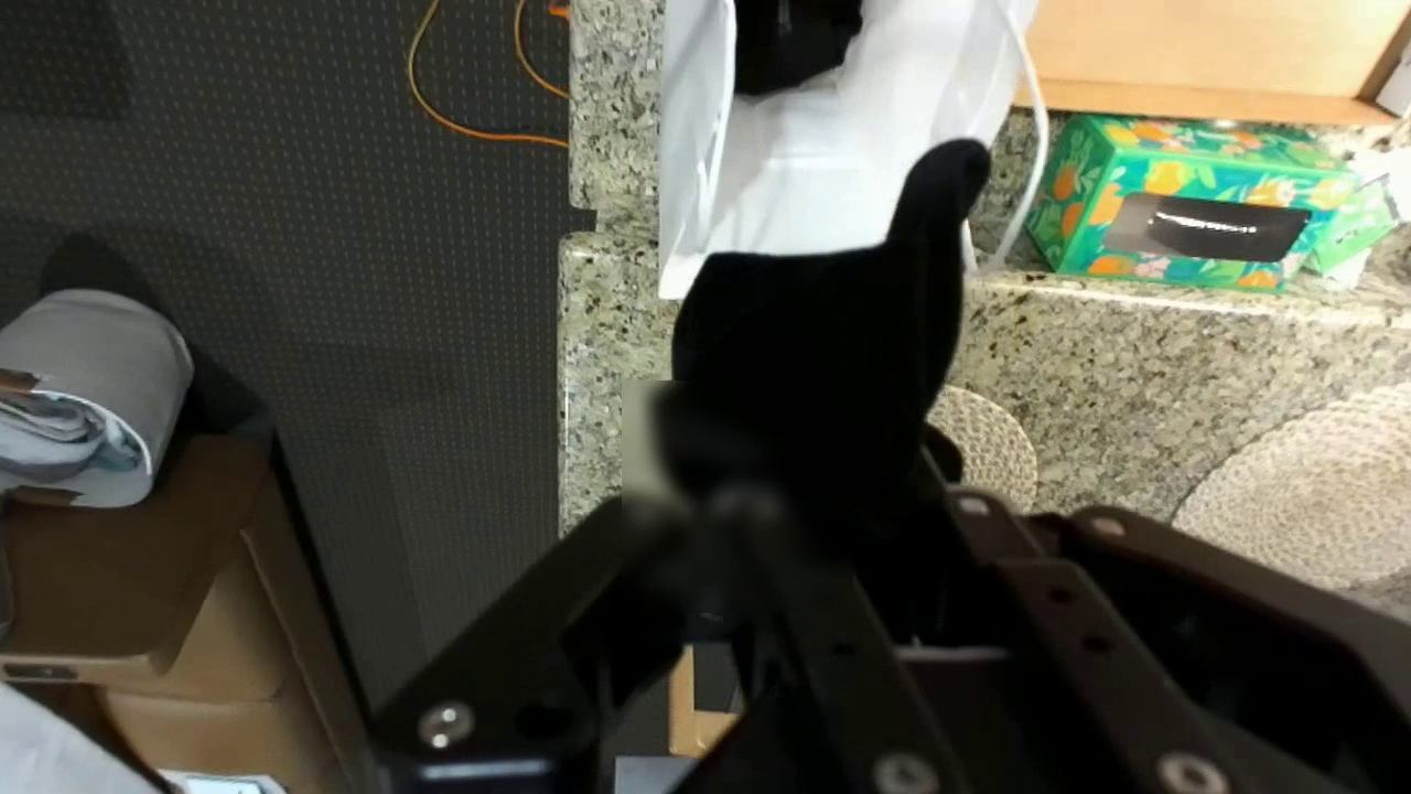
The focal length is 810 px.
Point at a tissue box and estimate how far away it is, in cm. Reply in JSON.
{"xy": [1183, 202], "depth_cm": 68.2}
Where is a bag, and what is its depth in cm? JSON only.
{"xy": [786, 163], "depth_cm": 57.9}
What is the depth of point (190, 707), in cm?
215.2
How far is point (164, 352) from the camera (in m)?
1.81
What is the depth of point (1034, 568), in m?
0.10
